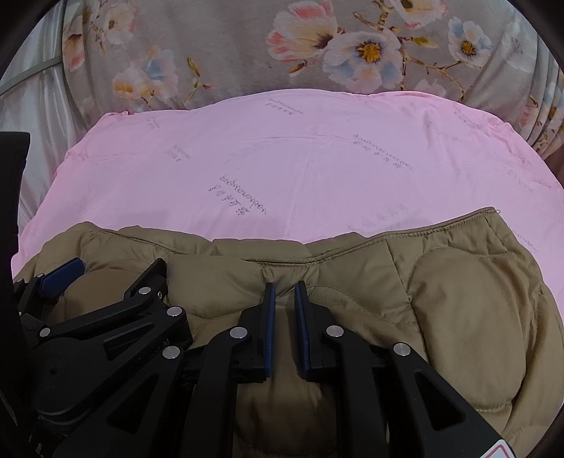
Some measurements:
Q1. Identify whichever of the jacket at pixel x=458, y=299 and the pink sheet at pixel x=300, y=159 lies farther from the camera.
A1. the pink sheet

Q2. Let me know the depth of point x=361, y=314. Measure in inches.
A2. 3.9 in

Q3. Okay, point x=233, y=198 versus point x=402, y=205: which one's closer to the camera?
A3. point x=402, y=205

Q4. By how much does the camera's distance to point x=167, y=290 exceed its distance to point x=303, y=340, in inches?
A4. 1.7 in

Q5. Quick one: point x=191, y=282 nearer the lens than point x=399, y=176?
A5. yes

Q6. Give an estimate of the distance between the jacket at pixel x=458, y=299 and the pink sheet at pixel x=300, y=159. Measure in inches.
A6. 9.8 in

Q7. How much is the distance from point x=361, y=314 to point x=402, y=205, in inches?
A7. 6.0 in

